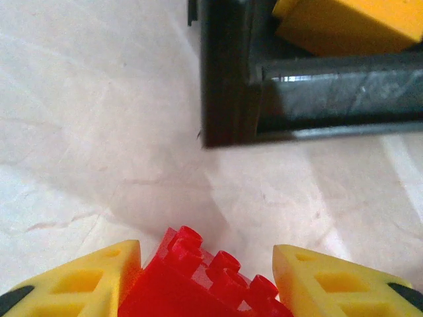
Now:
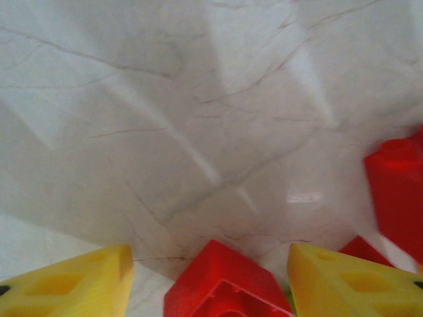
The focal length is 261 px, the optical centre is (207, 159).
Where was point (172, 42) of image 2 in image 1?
[239, 230]
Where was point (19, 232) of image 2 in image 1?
out of view
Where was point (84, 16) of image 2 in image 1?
[181, 214]
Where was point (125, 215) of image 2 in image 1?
out of view
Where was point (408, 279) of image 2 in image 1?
on the gripper
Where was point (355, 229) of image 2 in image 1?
out of view
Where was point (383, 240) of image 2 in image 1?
out of view
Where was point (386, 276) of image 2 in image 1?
on the gripper
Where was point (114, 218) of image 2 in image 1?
out of view
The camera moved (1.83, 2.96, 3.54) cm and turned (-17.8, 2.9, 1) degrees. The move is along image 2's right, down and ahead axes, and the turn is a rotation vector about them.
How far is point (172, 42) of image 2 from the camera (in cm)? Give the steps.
In image 1: (239, 230)
Lens distortion: small
With the camera's turn undone = (239, 230) rotated by (17.8, -2.9, -1) degrees = (225, 147)
Shift in y = 147 - 42 = 105 px
Pixels from centre = 147 - 159 = -12 px
Depth = (focal length * move down - pixels from centre * move ahead) / shift = (261 * 2.96 - (-12) * 3.54) / 105 = (772.56 - (-42.48)) / 105 = 815.04 / 105 = 7.8 cm
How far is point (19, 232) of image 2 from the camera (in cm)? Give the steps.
In image 1: out of view, so can't triangulate
Estimated depth ~ 8.8 cm
